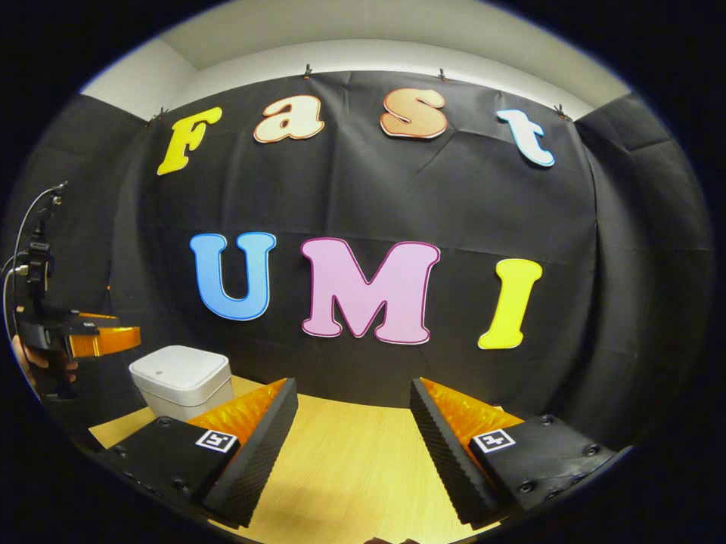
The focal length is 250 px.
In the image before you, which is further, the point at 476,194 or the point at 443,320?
the point at 443,320

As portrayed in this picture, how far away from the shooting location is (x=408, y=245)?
0.581m

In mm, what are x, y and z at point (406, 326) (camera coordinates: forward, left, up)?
(623, -116, -164)

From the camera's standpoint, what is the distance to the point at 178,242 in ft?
2.236

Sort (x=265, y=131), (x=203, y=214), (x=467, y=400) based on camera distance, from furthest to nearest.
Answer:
1. (x=203, y=214)
2. (x=265, y=131)
3. (x=467, y=400)

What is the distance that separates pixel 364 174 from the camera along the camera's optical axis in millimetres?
566

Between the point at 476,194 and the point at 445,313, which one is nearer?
the point at 476,194

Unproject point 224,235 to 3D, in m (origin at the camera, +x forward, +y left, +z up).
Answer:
(0.646, 0.415, 0.129)

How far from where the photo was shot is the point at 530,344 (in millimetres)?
582

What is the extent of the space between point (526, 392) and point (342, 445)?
2.087ft

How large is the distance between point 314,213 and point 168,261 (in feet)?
2.056

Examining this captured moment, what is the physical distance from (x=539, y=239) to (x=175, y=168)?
1.222 m

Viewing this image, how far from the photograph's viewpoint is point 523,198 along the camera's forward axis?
0.520 m

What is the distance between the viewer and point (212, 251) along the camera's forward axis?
65.6cm

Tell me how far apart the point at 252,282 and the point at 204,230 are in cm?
26.7

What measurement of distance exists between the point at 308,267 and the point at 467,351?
51.8 centimetres

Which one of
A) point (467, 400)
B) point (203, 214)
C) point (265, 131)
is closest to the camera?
point (467, 400)

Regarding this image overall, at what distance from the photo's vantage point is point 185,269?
69.6 cm

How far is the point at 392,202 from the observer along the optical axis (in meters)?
0.571

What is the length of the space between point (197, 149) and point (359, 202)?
0.641 m

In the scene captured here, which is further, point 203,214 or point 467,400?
point 203,214

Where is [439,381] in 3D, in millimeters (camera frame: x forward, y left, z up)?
(646, -235, -373)

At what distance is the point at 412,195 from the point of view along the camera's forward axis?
1.845ft
